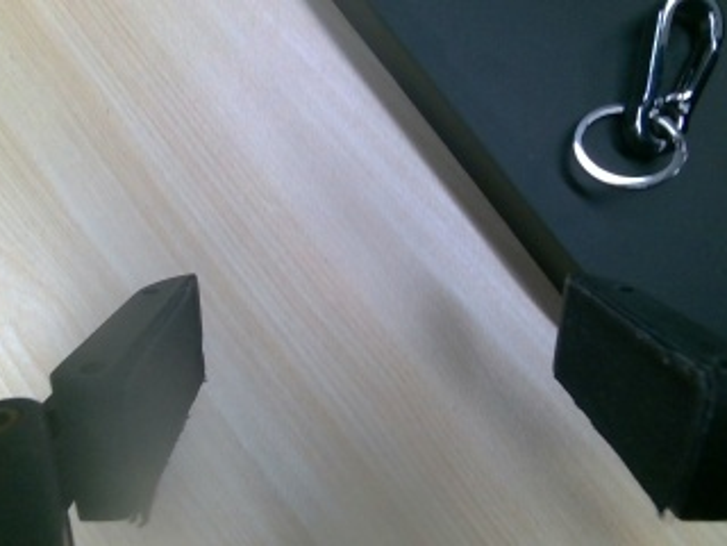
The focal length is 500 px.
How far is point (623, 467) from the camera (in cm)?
14.8
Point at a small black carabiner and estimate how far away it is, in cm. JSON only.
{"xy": [705, 42], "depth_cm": 14.7}
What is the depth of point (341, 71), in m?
0.159
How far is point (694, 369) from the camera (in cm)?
6.3
